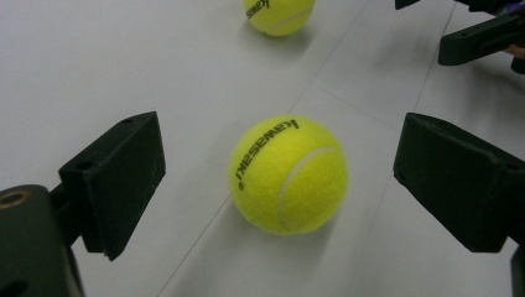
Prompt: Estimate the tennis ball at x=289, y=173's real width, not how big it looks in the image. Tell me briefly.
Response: Best guess: 6.1 cm.

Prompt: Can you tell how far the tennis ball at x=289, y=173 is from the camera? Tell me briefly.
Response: Maybe 12.5 cm.

